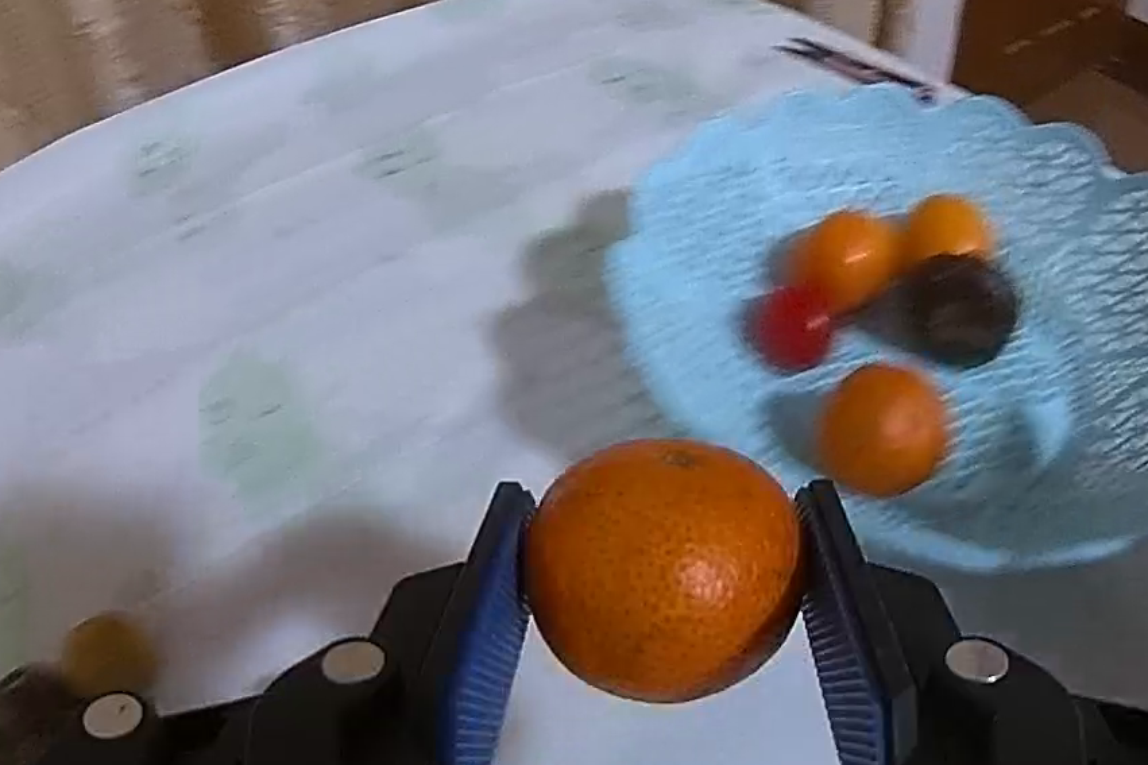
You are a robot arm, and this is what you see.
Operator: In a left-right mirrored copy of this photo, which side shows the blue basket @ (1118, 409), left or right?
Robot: left
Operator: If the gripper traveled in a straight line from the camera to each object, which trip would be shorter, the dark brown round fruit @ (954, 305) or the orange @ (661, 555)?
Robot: the orange
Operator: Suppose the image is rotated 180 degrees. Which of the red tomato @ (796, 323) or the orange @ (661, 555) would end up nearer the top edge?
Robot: the orange
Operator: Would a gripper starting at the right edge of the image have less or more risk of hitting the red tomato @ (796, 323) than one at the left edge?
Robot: more
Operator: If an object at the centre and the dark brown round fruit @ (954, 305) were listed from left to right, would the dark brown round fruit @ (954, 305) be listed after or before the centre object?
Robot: after
